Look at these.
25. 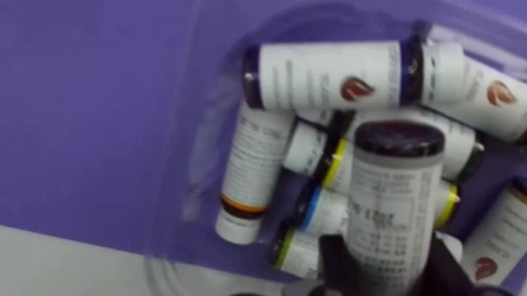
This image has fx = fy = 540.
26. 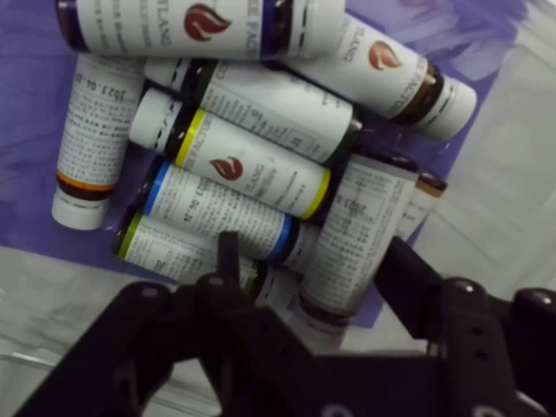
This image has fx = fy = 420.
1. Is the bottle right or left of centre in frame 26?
left
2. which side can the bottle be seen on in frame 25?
right
